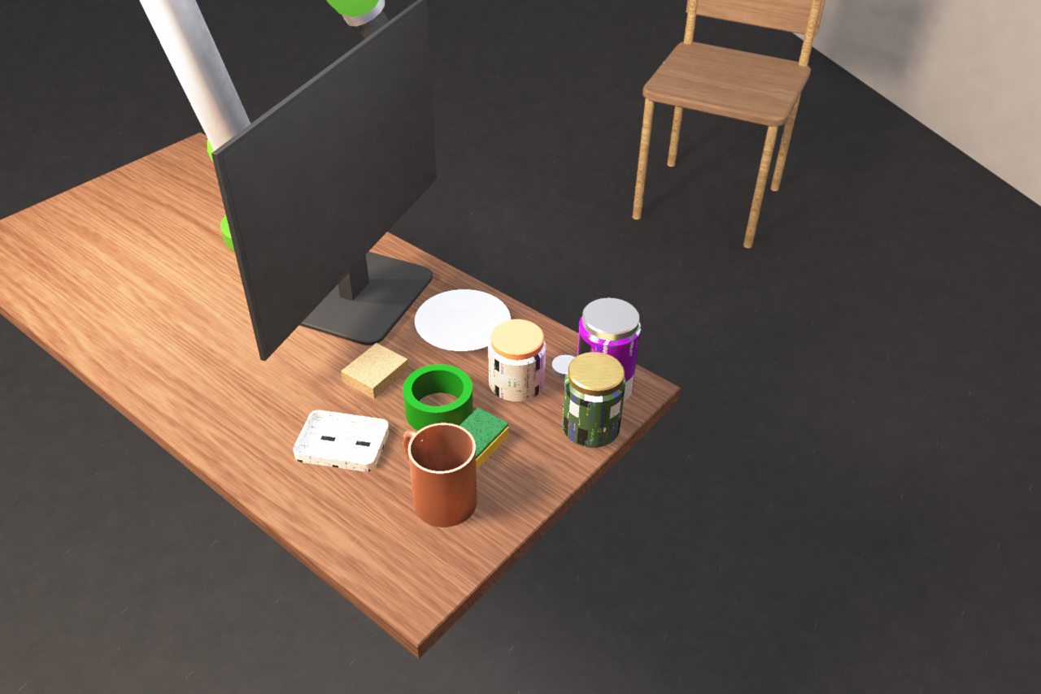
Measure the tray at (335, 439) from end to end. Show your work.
Actual span ~ 12.2 cm
Edges: (300, 434), (382, 446)
Span in the image = sqrt((382 - 300)**2 + (446 - 434)**2) = 83 px
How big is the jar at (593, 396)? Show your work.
Actual span ~ 13.6 cm
Edges: (590, 447), (596, 352)
Span in the image = sqrt((596 - 590)**2 + (447 - 352)**2) = 95 px
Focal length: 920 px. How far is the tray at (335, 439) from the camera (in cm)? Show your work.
Distance = focal length * actual span / span in the image = 920 * 12.2 / 83 = 135.2 cm
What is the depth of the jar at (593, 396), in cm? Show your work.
Distance = focal length * actual span / span in the image = 920 * 13.6 / 95 = 131.7 cm
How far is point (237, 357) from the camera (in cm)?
145.5
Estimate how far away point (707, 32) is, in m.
4.235
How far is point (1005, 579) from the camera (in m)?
2.029
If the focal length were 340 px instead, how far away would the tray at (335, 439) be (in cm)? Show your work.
Distance = focal length * actual span / span in the image = 340 * 12.2 / 83 = 50.0 cm
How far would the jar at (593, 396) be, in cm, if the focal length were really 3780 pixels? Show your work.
Distance = focal length * actual span / span in the image = 3780 * 13.6 / 95 = 541.1 cm
